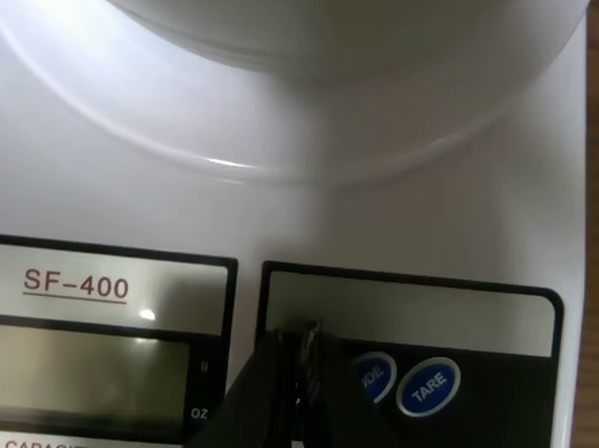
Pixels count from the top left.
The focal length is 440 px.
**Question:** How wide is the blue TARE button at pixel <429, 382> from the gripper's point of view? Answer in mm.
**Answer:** About 11 mm, judging by the image.

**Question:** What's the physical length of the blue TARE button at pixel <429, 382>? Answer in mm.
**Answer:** About 16 mm, I think.

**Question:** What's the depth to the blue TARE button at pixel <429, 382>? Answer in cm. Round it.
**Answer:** Somewhere near 10 cm.

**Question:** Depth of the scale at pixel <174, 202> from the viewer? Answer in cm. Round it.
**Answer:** Looks like 10 cm.

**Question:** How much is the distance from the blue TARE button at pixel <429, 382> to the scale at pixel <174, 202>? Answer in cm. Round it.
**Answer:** They're about 7 cm apart.

